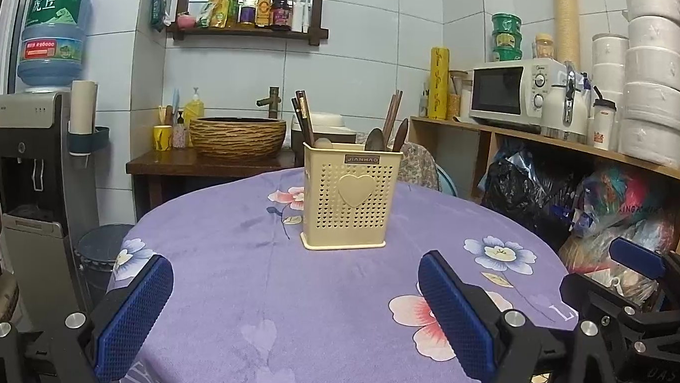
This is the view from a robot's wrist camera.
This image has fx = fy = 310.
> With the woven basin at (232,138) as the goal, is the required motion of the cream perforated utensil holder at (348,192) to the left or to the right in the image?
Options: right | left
left
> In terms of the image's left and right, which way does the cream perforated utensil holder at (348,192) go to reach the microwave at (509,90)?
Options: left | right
right
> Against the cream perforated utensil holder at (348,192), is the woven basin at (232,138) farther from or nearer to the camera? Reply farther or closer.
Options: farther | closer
farther
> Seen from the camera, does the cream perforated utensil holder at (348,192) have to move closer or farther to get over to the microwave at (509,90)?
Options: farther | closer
farther
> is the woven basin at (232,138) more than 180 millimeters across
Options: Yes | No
No
